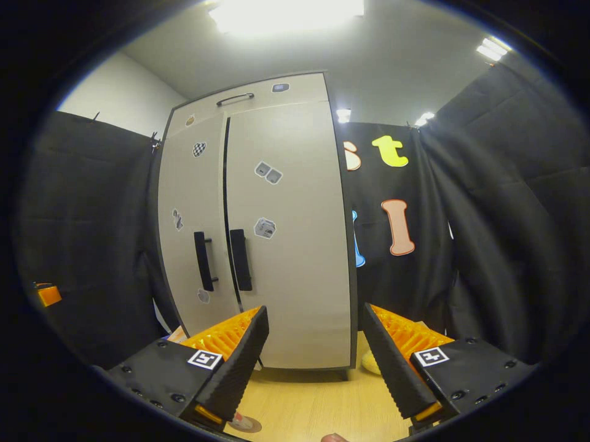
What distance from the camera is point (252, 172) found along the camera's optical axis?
0.388m

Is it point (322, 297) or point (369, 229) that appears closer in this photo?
point (322, 297)

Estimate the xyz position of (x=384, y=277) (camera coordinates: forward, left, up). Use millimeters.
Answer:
(786, -401, -290)

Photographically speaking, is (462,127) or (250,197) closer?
(250,197)

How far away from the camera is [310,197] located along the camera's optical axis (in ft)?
1.238

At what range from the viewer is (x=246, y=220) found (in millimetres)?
389

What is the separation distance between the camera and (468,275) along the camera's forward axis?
23.67 inches

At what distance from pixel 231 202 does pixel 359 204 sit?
646mm

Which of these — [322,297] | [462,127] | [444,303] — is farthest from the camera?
[444,303]

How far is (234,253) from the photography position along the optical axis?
38.1cm

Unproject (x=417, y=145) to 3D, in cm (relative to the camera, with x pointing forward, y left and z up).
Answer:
(97.4, -75.7, 55.5)

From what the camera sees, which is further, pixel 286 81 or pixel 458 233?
pixel 458 233

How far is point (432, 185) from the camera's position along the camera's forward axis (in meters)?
0.866

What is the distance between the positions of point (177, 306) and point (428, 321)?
43.58 inches

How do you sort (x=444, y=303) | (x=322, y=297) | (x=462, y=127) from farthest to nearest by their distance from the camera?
1. (x=444, y=303)
2. (x=462, y=127)
3. (x=322, y=297)

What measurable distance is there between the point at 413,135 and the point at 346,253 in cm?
116.8

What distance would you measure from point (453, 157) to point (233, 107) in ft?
3.234

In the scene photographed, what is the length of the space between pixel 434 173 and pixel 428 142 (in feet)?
0.797

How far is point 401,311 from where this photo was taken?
75.5 cm

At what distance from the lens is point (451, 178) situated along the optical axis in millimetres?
741

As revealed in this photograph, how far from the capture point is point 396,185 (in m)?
0.895

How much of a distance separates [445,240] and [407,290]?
0.348m

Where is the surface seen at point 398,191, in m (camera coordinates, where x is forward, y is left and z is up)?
(0.883, -0.521, 0.176)
